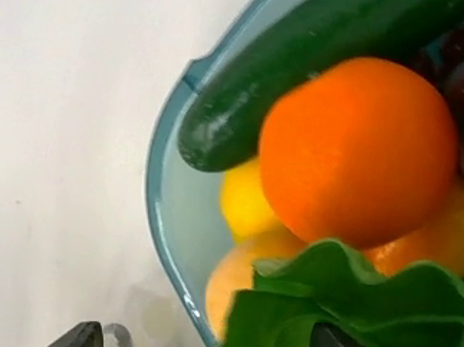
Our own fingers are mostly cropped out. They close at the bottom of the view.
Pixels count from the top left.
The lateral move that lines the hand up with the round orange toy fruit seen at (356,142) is 5 centimeters to the right.
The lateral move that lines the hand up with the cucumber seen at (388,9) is 7 centimeters to the right.
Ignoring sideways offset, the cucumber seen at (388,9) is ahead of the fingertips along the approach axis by 14 centimeters.
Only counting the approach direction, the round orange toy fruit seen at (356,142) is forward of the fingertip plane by 8 centimeters.
